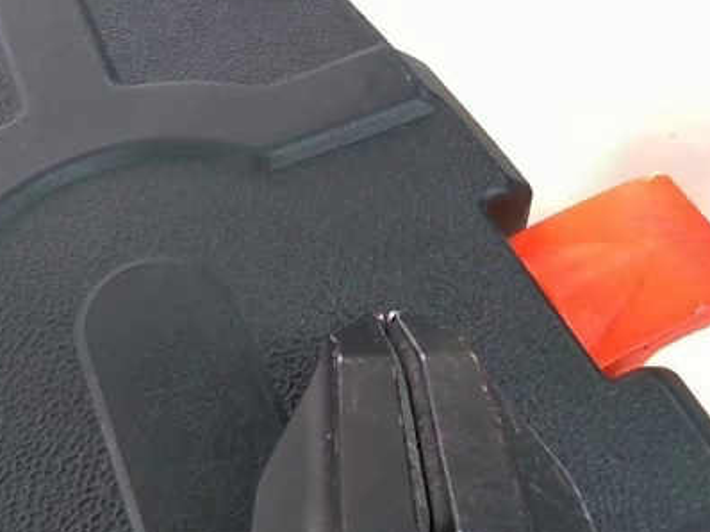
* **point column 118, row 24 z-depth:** 6in.
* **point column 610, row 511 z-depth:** 4in.
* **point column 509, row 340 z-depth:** 4in.
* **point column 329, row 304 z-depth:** 4in.
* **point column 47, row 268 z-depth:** 4in.
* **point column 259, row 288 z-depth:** 4in.
